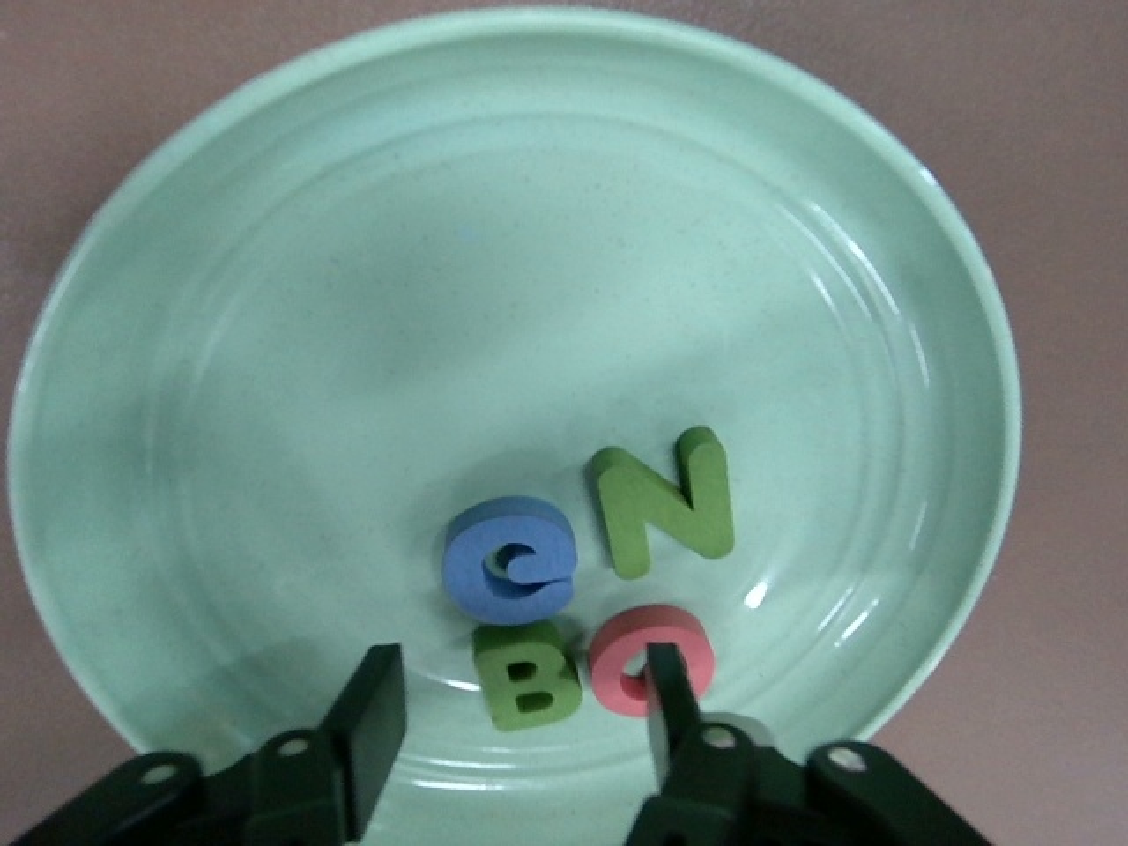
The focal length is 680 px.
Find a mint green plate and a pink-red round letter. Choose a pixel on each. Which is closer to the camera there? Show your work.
Mint green plate: pixel (214, 231), depth ≈ 11.7 cm
Pink-red round letter: pixel (610, 668), depth ≈ 17.4 cm
Compare the depths: 11.7 < 17.4
Answer: mint green plate
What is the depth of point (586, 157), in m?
0.13
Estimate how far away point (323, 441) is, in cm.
14.6
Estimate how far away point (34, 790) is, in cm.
18.2
